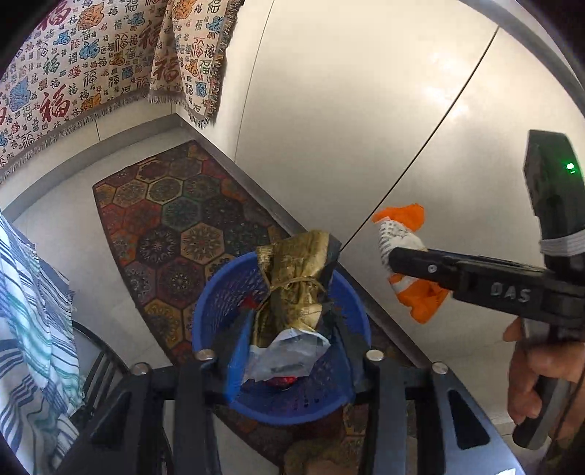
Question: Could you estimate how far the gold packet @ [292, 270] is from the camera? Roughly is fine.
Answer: 4 in

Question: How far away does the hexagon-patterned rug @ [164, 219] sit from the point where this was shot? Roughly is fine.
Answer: 23 in

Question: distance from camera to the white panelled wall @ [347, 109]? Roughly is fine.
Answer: 13 in

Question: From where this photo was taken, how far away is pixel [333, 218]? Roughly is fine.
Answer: 19 in

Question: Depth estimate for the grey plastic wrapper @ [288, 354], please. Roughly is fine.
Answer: 4 in

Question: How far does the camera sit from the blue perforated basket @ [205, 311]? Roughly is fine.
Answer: 11 in

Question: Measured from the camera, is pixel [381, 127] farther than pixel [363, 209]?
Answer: No

